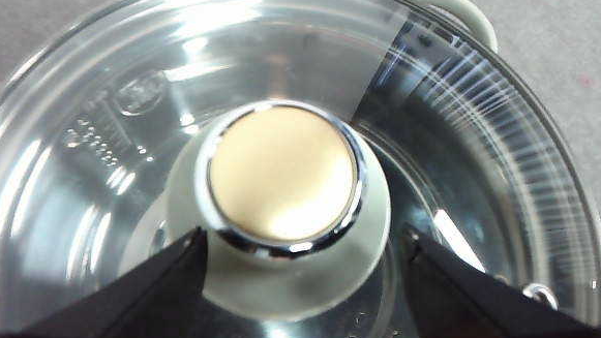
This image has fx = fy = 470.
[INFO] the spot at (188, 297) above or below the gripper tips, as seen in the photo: Below
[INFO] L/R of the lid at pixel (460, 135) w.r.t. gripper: Right
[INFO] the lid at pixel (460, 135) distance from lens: 22.0 centimeters
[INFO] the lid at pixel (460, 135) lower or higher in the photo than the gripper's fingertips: Higher
